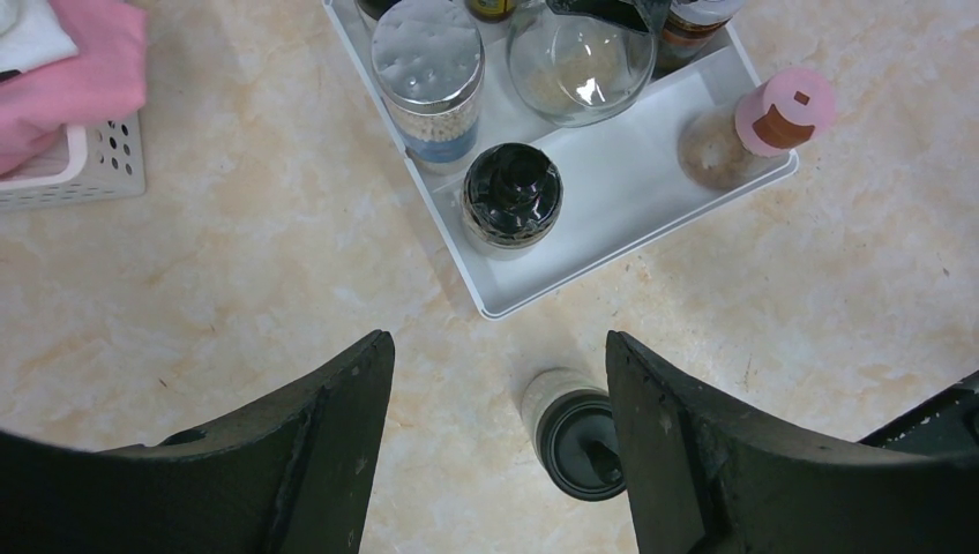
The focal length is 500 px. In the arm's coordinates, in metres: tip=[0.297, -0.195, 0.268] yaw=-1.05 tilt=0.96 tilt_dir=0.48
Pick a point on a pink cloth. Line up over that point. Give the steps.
Pink cloth: at (87, 89)
Going straight down, the gripper lands at: (482, 329)
Error right in the image ≈ -0.235 m
Error up in the image ≈ 0.142 m
Image right, in the arm's axes = (cos(yaw), sin(yaw)) = (cos(-1.05), sin(-1.05)) = (0.498, -0.867)
Image up, in the arm's axes = (-sin(yaw), cos(yaw)) = (0.867, 0.498)
Move = error right * image right + error up * image up = -0.235 * (0.498, -0.867) + 0.142 * (0.867, 0.498) = (0.006, 0.274) m
Target = tip + move = (0.297, -0.195) + (0.006, 0.274) = (0.303, 0.079) m
Distance to move = sqrt(0.006^2 + 0.274^2) = 0.274 m
Lined up before the move (within 0.02 m)? 0.274 >= 0.02, so no
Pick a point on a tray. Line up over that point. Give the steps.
Tray: at (634, 199)
Going straight down, the gripper lands at: (482, 329)
Error right in the image ≈ 0.124 m
Error up in the image ≈ 0.106 m
Image right, in the arm's axes = (cos(yaw), sin(yaw)) = (cos(-1.05), sin(-1.05)) = (0.498, -0.867)
Image up, in the arm's axes = (-sin(yaw), cos(yaw)) = (0.867, 0.498)
Move = error right * image right + error up * image up = 0.124 * (0.498, -0.867) + 0.106 * (0.867, 0.498) = (0.154, -0.055) m
Target = tip + move = (0.297, -0.195) + (0.154, -0.055) = (0.451, -0.250) m
Distance to move = sqrt(0.154^2 + (-0.055)^2) = 0.164 m
Lined up before the move (within 0.02 m)? 0.164 >= 0.02, so no
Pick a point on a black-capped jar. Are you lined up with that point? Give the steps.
Black-capped jar: at (512, 187)
Going straight down, the gripper lands at: (482, 329)
Error right in the image ≈ 0.014 m
Error up in the image ≈ 0.082 m
Image right, in the arm's axes = (cos(yaw), sin(yaw)) = (cos(-1.05), sin(-1.05)) = (0.498, -0.867)
Image up, in the arm's axes = (-sin(yaw), cos(yaw)) = (0.867, 0.498)
Move = error right * image right + error up * image up = 0.014 * (0.498, -0.867) + 0.082 * (0.867, 0.498) = (0.078, 0.029) m
Target = tip + move = (0.297, -0.195) + (0.078, 0.029) = (0.375, -0.166) m
Distance to move = sqrt(0.078^2 + 0.029^2) = 0.083 m
Lined up (within 0.02 m)? 0.083 >= 0.02, so no
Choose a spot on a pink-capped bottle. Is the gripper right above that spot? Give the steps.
Pink-capped bottle: at (739, 139)
Going straight down, the gripper lands at: (482, 329)
Error right in the image ≈ 0.171 m
Error up in the image ≈ 0.129 m
Image right, in the arm's axes = (cos(yaw), sin(yaw)) = (cos(-1.05), sin(-1.05)) = (0.498, -0.867)
Image up, in the arm's axes = (-sin(yaw), cos(yaw)) = (0.867, 0.498)
Move = error right * image right + error up * image up = 0.171 * (0.498, -0.867) + 0.129 * (0.867, 0.498) = (0.197, -0.084) m
Target = tip + move = (0.297, -0.195) + (0.197, -0.084) = (0.494, -0.279) m
Distance to move = sqrt(0.197^2 + (-0.084)^2) = 0.214 m
Lined up (within 0.02 m)? 0.214 >= 0.02, so no
